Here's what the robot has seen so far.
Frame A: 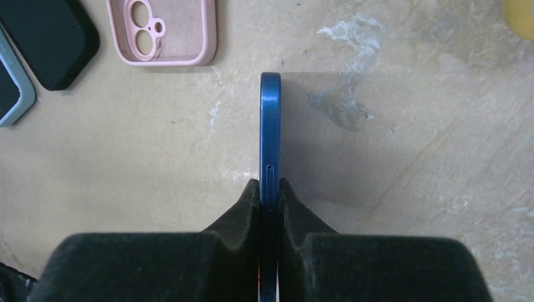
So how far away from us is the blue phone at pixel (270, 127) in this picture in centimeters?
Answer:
10.0 centimetres
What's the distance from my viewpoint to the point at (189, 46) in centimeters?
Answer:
17.4 centimetres
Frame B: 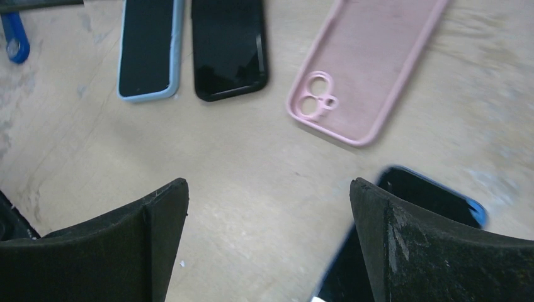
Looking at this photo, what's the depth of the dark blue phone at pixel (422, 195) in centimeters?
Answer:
18.6 centimetres
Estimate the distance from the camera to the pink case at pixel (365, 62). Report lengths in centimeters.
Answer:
21.4 centimetres
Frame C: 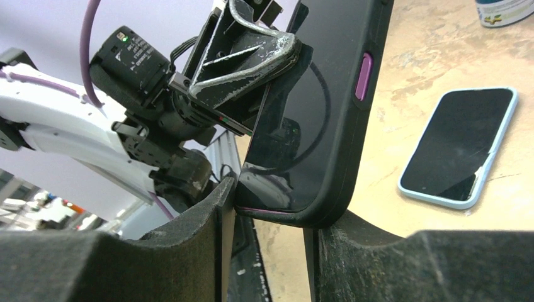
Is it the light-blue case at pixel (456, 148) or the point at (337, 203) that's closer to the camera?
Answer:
the point at (337, 203)
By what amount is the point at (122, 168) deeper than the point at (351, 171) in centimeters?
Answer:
30.5 centimetres
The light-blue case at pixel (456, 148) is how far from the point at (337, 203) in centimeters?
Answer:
26.6 centimetres
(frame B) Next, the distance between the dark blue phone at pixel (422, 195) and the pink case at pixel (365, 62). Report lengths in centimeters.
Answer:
10.8 centimetres
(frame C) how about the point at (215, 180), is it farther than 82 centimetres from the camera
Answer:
nope
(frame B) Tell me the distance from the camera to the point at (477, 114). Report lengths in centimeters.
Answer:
18.6 centimetres
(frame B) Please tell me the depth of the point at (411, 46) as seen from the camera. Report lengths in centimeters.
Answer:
20.3 centimetres
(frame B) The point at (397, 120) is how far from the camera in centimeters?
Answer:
20.4 centimetres
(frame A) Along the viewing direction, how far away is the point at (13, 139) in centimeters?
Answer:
28.1 centimetres
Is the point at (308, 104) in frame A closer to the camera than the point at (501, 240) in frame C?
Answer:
nope
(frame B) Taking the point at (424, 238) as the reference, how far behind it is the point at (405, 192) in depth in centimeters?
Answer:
11.2 centimetres
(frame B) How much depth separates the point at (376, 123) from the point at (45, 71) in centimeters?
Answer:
16.6 centimetres
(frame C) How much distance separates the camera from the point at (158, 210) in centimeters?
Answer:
69.8 centimetres
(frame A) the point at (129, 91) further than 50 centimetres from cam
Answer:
nope
